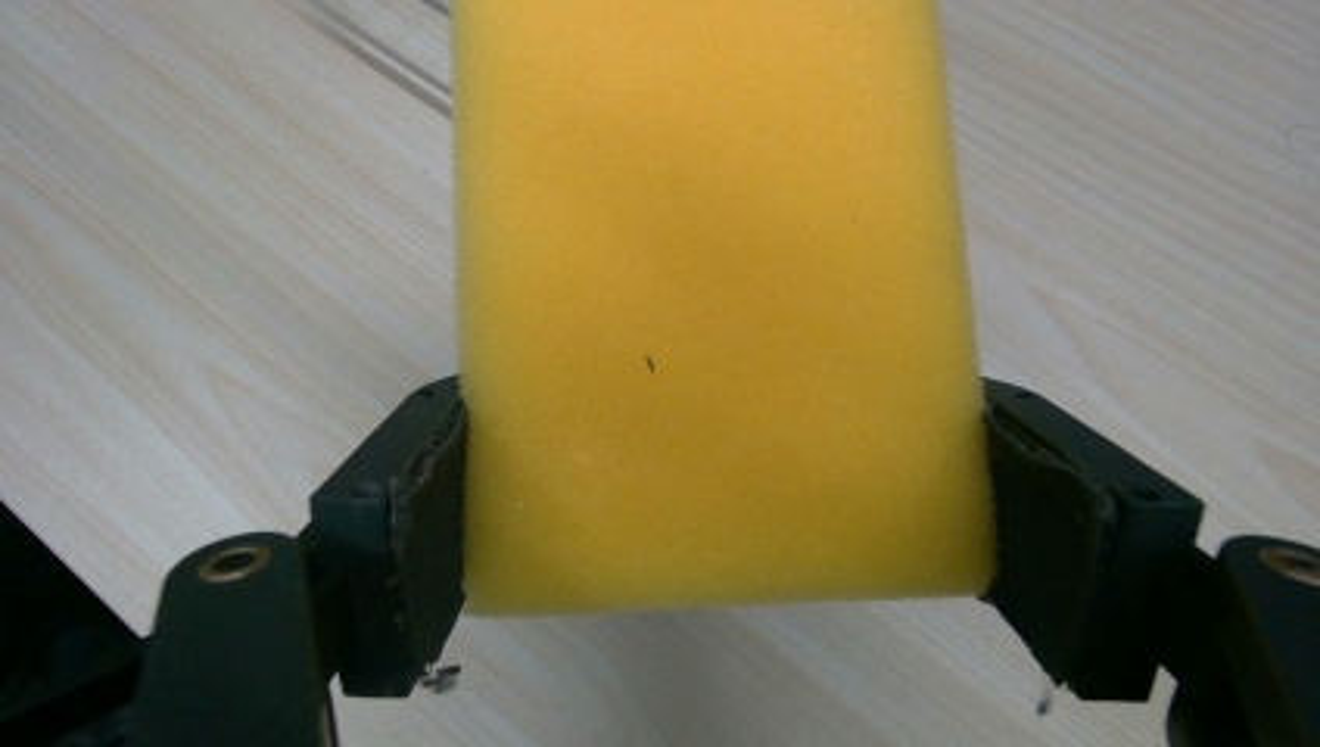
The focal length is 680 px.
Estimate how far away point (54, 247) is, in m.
0.232
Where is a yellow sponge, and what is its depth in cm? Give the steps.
Pixel: (720, 387)
Endpoints: (463, 308), (967, 292)
Span in pixels = sqrt((967 - 463)^2 + (308 - 292)^2) = 504 px
Real span: about 6.6 cm
Distance = focal length * real span / span in pixels = 680 * 6.6 / 504 = 8.9 cm
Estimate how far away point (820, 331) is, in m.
0.087
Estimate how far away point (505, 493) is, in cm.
8.6
